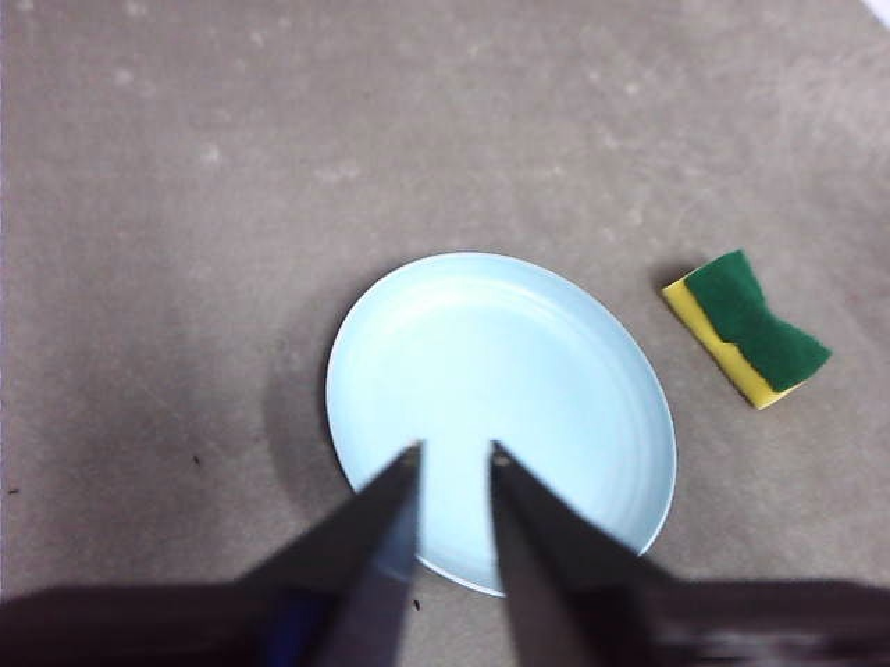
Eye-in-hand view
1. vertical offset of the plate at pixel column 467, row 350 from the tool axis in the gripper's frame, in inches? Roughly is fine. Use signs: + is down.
3
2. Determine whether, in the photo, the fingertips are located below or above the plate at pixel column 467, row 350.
below
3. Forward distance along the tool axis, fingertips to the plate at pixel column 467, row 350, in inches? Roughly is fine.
9
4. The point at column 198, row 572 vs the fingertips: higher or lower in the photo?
lower
